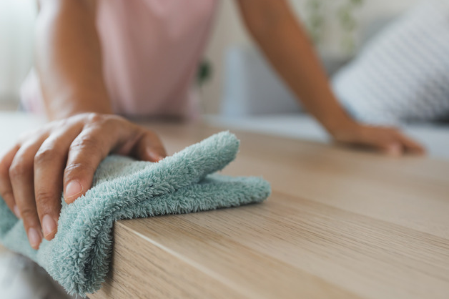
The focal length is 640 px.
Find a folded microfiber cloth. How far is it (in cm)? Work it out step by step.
Position in the image: (122, 202)
Edge pixels: (4, 245), (259, 179)
Span in the image = sqrt((259 - 4)^2 + (245 - 179)^2) = 263 px
Physical span: about 18.0 cm
Depth = focal length * physical span / span in the image = 640 * 18.0 / 263 = 43.8 cm
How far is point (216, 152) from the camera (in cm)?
46.0
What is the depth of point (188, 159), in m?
0.446
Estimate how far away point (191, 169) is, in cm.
44.4
